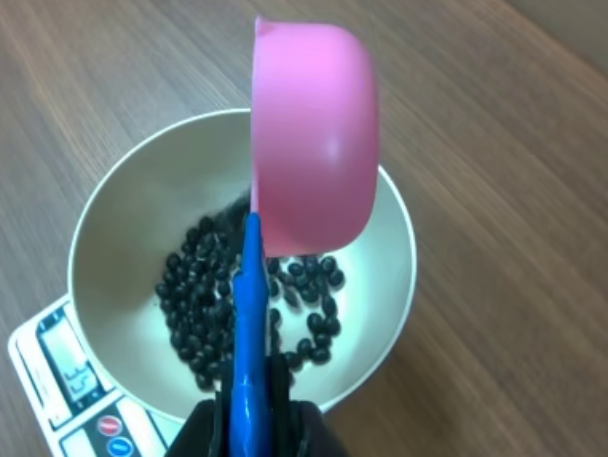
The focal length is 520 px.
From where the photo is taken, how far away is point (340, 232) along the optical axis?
146mm

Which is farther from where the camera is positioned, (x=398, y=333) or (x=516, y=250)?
(x=516, y=250)

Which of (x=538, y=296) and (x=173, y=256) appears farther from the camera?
(x=538, y=296)

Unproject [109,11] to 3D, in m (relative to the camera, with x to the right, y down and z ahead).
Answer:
(-0.182, -0.201, 0.469)

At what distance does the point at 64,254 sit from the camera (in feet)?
1.182

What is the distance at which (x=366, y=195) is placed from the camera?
14.2 centimetres

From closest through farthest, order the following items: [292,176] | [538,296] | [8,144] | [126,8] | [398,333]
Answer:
[292,176] < [398,333] < [538,296] < [8,144] < [126,8]

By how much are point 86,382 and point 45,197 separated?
0.514 feet

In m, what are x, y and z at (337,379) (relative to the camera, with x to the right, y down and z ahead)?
(0.016, 0.076, 0.263)

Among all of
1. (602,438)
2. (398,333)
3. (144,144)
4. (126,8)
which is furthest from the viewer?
(126,8)

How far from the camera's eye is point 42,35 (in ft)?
1.502

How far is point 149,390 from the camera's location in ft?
0.799

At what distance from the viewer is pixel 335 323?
290mm

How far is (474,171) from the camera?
38.4cm

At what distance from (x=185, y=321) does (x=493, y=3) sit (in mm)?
374

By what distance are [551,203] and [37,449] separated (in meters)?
0.374

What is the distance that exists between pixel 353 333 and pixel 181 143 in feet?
0.471

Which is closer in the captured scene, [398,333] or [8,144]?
[398,333]

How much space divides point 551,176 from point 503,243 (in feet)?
0.216

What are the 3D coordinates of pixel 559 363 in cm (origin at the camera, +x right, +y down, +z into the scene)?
(15.3, 8.1, 32.3)

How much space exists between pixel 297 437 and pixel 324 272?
0.730 feet

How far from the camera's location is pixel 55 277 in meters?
0.353

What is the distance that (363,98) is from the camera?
0.448 ft
